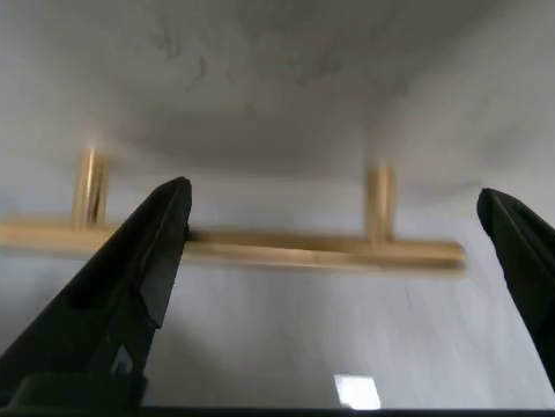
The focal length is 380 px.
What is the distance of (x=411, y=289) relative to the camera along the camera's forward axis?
504 mm

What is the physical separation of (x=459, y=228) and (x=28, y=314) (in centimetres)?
61.0

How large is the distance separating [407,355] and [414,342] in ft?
0.06

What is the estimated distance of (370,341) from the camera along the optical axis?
506 mm

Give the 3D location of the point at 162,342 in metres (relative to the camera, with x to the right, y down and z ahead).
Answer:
(-0.156, 0.183, 0.533)

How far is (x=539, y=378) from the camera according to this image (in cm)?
47.7

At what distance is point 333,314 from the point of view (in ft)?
1.68

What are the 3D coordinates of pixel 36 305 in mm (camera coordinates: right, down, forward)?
(-334, 135, 555)

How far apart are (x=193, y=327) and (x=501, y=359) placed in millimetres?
420

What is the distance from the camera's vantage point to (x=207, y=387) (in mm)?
524

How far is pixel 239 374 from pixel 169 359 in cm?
9.9

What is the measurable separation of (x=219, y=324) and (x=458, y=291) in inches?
13.02

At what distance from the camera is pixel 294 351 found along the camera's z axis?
51.5 centimetres

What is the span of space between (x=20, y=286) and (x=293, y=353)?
39.4 cm

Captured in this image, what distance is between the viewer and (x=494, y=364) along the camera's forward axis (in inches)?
19.13

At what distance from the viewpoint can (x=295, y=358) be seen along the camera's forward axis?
0.51 metres

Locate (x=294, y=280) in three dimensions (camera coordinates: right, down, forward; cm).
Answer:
(2.4, 9.9, 52.2)

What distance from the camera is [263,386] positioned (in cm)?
51.6
